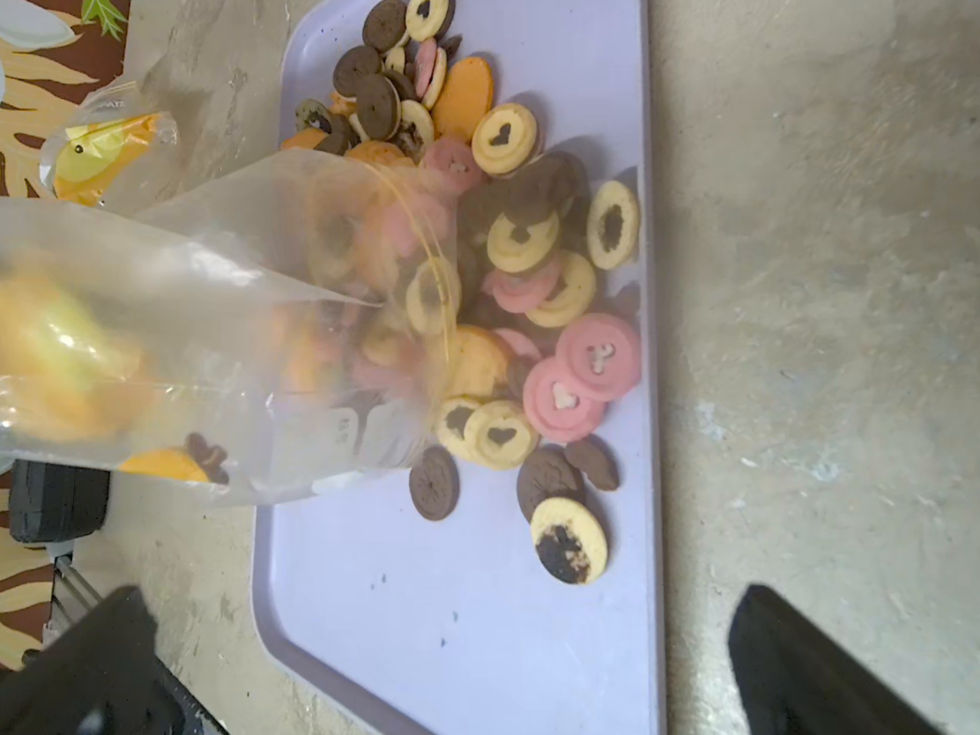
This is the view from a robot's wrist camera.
Q: I want to know how far the tray at (503, 671) is from the camera.
A: about 9.7 in
Q: how much to nudge the hand left or right for the tray at (503, 671)
A: 1.0 in right
